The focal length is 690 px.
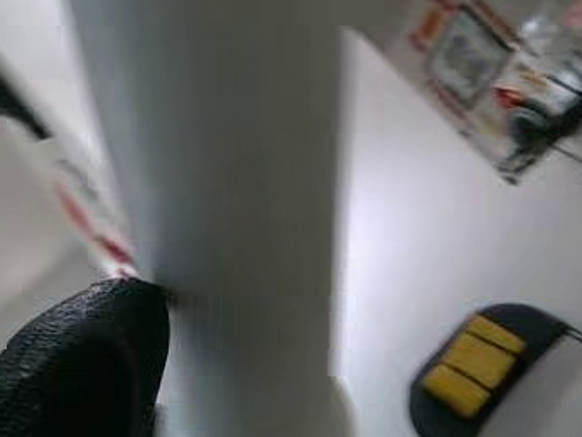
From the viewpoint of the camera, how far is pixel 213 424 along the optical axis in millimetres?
114

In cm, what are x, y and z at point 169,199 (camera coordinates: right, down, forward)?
(-1.5, -0.2, 8.6)

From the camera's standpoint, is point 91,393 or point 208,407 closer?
point 91,393

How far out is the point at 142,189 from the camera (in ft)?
0.288

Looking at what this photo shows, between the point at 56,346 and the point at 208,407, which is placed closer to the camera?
the point at 56,346

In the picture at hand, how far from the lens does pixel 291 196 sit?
0.291 ft

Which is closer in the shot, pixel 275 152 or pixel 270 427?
pixel 275 152

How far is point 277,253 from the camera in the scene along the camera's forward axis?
94 millimetres

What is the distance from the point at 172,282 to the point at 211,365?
0.017 metres

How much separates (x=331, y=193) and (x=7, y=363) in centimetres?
4.6

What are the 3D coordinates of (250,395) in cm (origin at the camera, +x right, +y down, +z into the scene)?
(-0.6, 2.7, 10.8)

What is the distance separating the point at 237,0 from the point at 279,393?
6.4 centimetres

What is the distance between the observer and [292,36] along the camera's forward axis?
0.074m

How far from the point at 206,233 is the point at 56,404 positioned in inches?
1.09

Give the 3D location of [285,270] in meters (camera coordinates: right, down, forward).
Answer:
(-0.001, 0.007, 0.096)

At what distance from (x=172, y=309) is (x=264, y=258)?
0.015 m

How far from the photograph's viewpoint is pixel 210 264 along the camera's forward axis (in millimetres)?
92

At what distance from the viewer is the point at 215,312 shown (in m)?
0.097

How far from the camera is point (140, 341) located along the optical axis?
0.276 ft

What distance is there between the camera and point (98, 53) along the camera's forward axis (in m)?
0.077
